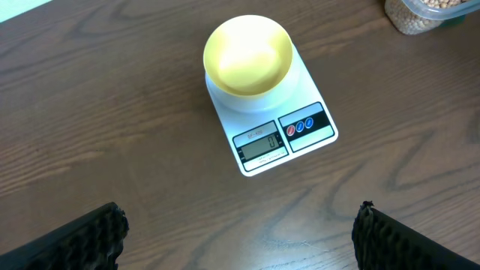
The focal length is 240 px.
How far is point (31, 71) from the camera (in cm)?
44.8
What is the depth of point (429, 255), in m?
0.064
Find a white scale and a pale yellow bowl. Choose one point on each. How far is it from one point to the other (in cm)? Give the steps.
White scale: pixel (274, 132), depth ≈ 35.6 cm
Pale yellow bowl: pixel (249, 47), depth ≈ 36.4 cm
Offset in the image plane ≈ 13.2 cm
Depth offset = 36.4 - 35.6 = 0.8 cm
Distance = √(offset in the image plane² + depth offset²) = √(13.2² + 0.8²) = 13.2 cm
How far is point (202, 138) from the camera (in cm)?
38.5
